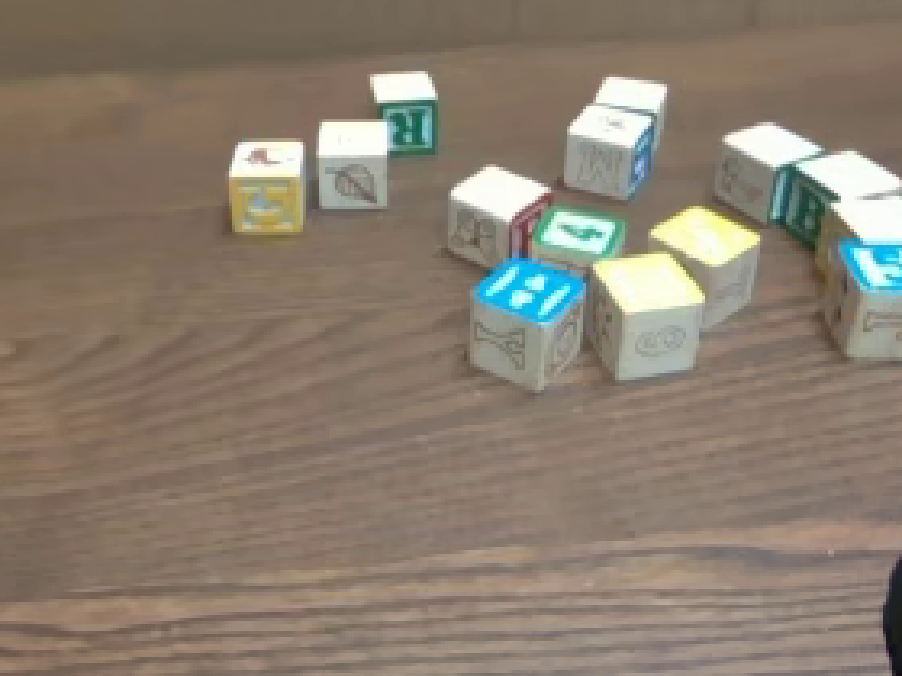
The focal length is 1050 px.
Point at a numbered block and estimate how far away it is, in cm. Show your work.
Pixel: (642, 291)
Opposite edges: (647, 255), (647, 375)
Span in the image = 375 - 255 = 120 px
Actual span: about 4.2 cm
Distance from the camera = focal length * actual span / span in the image = 1050 * 4.2 / 120 = 36.8 cm
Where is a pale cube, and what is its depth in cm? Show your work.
Pixel: (716, 246)
Opposite edges: (686, 211), (745, 304)
Span in the image = sqrt((745 - 686)^2 + (304 - 211)^2) = 110 px
Actual span: about 4.0 cm
Distance from the camera = focal length * actual span / span in the image = 1050 * 4.0 / 110 = 38.2 cm
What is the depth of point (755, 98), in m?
0.557
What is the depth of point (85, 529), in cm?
31.6
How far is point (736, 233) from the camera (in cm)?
39.0
